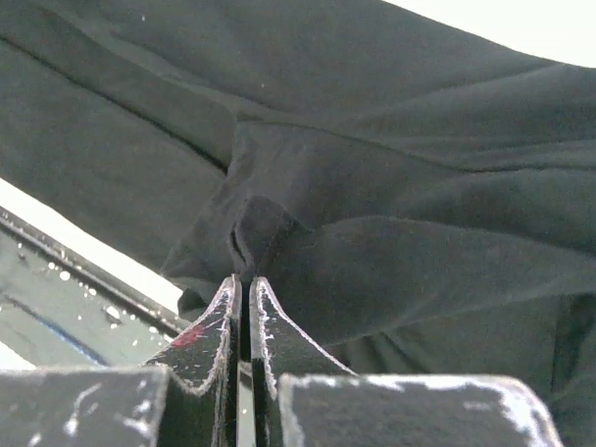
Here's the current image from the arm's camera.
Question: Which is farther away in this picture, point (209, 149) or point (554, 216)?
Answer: I'd go with point (209, 149).

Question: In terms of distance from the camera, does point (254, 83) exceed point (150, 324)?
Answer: no

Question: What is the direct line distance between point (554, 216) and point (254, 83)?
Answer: Approximately 21.6 cm.

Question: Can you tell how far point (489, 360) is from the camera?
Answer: It's 29.6 cm away.

